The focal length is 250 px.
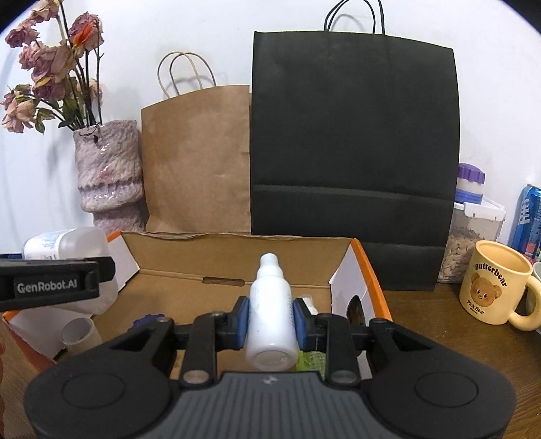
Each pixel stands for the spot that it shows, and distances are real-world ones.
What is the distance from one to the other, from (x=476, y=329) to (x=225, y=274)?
332mm

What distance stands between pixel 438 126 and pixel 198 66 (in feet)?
1.256

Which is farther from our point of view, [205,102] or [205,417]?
[205,102]

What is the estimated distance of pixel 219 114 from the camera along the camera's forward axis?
31.8 cm

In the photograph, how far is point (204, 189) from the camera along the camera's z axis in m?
0.350

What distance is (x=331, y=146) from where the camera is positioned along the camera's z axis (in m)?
0.262

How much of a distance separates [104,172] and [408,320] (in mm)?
479

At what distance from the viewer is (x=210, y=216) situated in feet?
1.183

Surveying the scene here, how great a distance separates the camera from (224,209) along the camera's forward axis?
355 mm

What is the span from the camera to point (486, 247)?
0.813 feet

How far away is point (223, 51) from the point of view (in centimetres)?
32.4

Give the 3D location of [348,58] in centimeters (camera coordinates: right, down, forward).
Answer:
(8.6, -20.9, 21.8)

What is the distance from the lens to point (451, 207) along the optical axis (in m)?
0.249

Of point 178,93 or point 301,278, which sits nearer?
point 301,278

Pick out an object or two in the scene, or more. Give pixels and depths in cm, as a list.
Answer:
- small cup (79, 333): 15.0 cm
- white bottle (271, 314): 11.7 cm
- open cardboard box (237, 250): 31.0 cm

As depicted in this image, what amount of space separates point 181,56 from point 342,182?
367mm

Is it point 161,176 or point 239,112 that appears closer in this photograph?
point 239,112

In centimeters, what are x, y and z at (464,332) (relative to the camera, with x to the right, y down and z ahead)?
(22.3, 10.2, 21.3)
